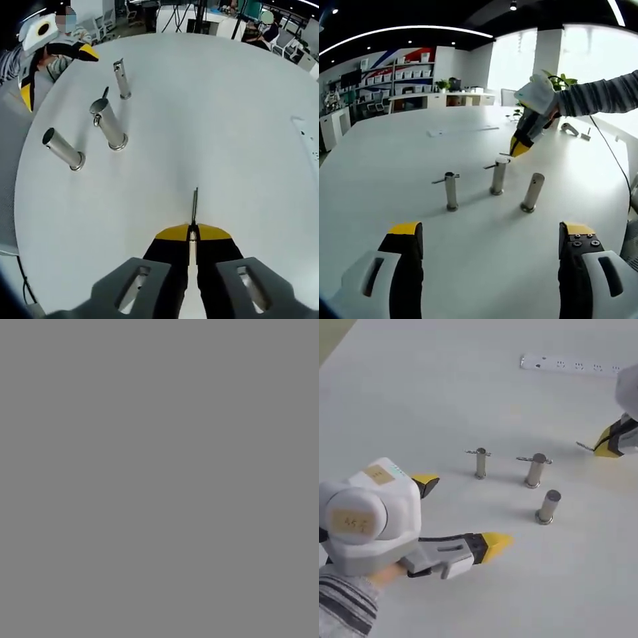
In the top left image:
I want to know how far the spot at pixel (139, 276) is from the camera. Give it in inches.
Measured from the camera, the spot at pixel (139, 276) is 1.9in away.
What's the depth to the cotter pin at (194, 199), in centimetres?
In camera coordinates, the cotter pin at (194, 199) has a depth of 13.9cm.
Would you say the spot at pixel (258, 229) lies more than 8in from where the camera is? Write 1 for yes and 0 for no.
0
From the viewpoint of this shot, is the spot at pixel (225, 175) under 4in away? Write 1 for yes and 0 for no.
0
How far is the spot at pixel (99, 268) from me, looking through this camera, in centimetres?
From the viewpoint of this photo, the spot at pixel (99, 268) is 11.3cm away.
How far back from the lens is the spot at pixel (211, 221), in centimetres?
The spot at pixel (211, 221) appears at a camera distance of 12.8cm.
